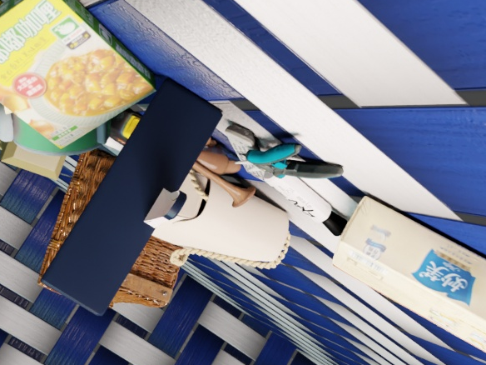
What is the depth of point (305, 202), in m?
0.825
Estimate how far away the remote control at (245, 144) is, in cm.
82.7
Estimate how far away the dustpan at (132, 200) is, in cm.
77.4
